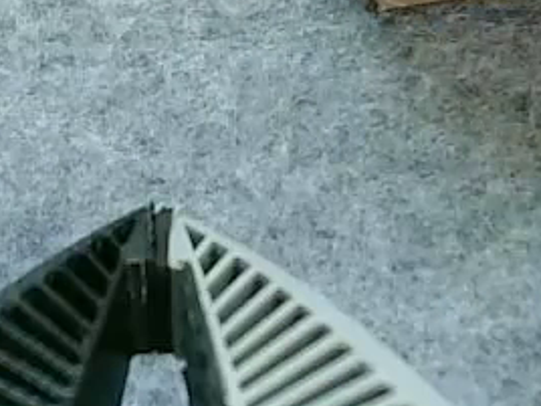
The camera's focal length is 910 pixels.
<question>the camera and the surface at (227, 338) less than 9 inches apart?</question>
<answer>yes</answer>
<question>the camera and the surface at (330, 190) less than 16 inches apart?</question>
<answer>yes</answer>
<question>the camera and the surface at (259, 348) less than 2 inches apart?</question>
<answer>no</answer>
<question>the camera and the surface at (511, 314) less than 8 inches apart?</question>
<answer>yes</answer>
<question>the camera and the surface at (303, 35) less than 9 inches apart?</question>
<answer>yes</answer>
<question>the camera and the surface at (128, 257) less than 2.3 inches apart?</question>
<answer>no</answer>
